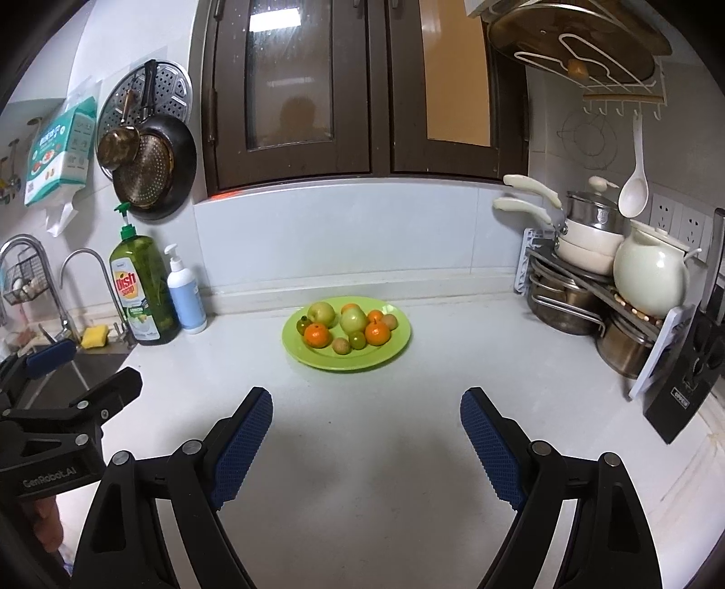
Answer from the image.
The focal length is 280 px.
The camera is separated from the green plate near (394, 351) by 424 mm.
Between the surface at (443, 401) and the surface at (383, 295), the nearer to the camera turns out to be the surface at (443, 401).
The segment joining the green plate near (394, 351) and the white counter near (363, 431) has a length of 143 mm.
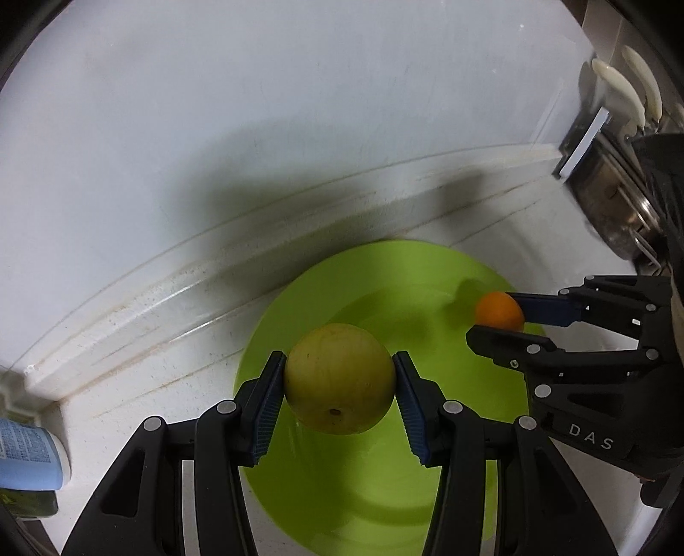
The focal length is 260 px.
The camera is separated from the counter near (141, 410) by 134 mm.
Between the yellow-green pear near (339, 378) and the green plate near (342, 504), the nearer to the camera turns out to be the yellow-green pear.
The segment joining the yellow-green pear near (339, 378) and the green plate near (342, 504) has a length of 92 mm.
